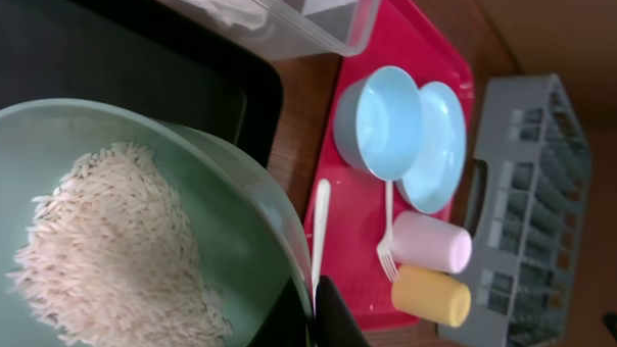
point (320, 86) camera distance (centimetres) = 33.7
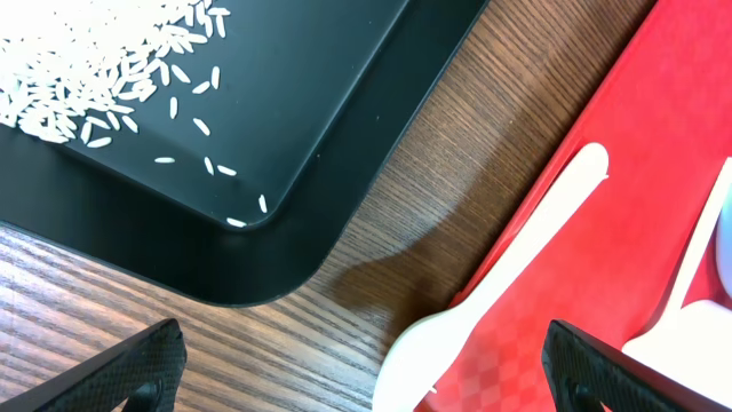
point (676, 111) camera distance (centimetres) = 19.4
